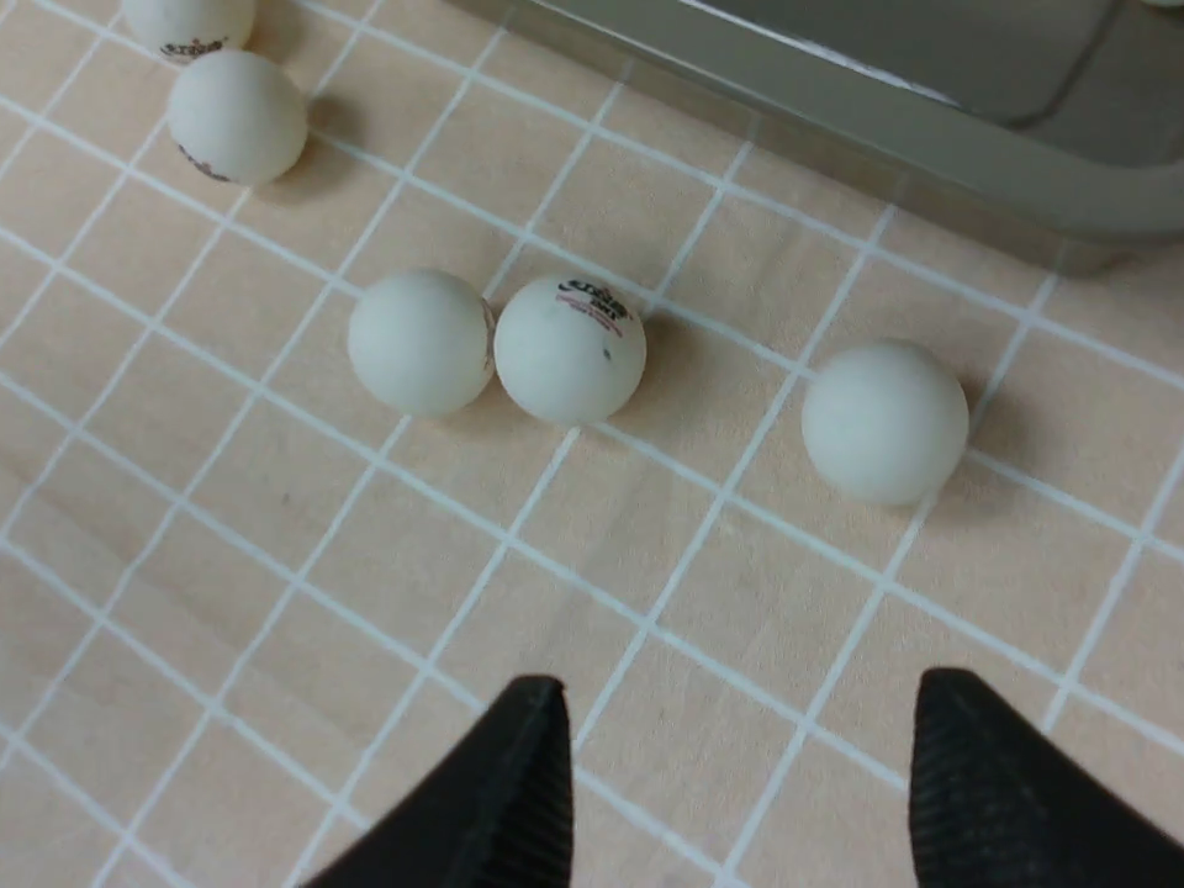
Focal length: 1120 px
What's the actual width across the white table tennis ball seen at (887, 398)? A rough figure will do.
0.04 metres
